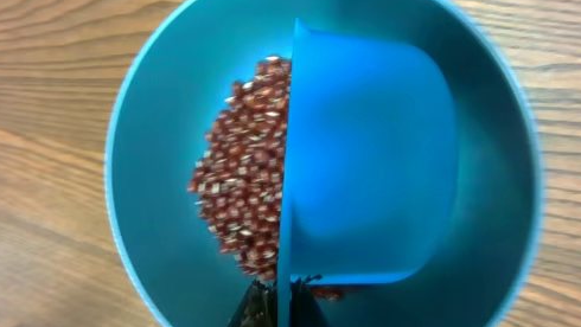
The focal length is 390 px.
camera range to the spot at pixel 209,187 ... 20 centimetres
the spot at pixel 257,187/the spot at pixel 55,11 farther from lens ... the spot at pixel 55,11
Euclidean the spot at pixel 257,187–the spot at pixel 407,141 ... 8 centimetres
